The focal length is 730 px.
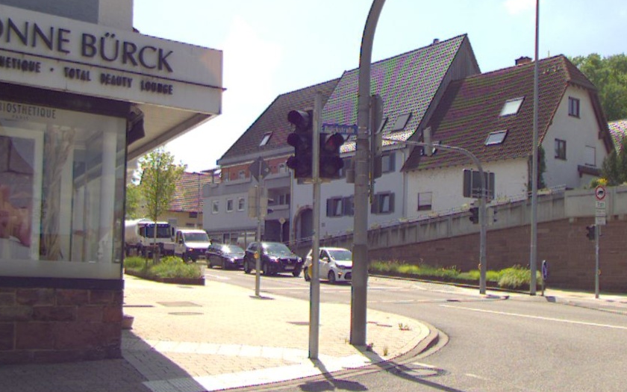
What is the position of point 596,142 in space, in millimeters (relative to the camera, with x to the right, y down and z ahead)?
(18307, -3319, 48949)

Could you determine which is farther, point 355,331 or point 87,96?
point 355,331

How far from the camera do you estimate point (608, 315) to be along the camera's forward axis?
1744cm

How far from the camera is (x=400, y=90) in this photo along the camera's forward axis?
56492mm

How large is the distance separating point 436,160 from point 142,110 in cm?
4024

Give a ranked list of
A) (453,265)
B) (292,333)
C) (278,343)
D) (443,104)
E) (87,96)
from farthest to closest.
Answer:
1. (443,104)
2. (453,265)
3. (292,333)
4. (278,343)
5. (87,96)

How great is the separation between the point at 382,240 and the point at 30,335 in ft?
127

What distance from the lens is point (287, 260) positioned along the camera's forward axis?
3592cm

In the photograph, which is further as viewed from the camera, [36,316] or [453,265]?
[453,265]

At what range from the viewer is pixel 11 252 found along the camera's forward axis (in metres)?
8.94

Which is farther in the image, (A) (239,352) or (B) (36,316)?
(A) (239,352)

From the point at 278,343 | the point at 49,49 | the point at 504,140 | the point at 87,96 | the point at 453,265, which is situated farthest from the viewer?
the point at 504,140

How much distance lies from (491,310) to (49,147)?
12056mm

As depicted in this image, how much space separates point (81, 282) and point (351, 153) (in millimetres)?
4736

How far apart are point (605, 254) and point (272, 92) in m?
45.0

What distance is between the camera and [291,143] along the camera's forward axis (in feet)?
32.8

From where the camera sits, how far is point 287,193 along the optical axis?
202 ft

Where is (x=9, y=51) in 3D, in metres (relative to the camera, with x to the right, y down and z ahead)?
(-3.33, -1.51, 7.98)

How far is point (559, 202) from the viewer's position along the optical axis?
36.5 m

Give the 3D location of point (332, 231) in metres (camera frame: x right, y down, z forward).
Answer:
(1.25, 2.39, 50.87)

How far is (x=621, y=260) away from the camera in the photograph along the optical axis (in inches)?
1337

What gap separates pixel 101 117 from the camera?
926cm

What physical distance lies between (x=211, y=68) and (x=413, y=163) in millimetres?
42490
